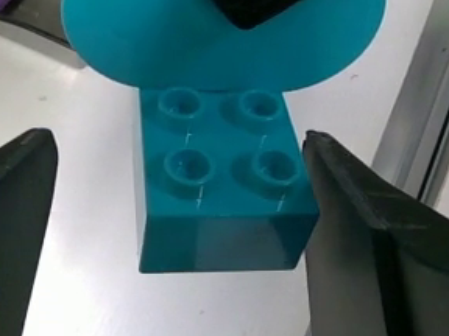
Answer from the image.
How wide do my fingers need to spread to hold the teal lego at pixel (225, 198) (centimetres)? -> 3.1cm
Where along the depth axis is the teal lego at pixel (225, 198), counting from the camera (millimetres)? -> 109mm
